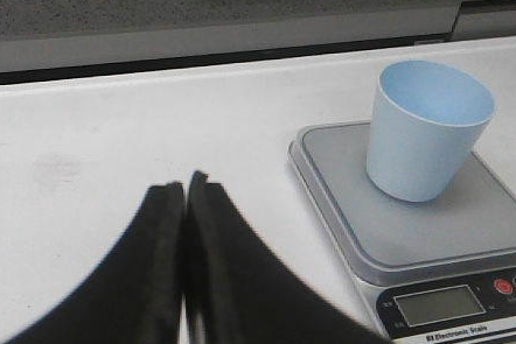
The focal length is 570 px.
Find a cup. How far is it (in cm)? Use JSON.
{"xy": [423, 131], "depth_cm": 37.0}
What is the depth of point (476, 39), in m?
0.693
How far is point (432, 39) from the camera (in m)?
0.692
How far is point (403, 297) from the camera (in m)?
0.374
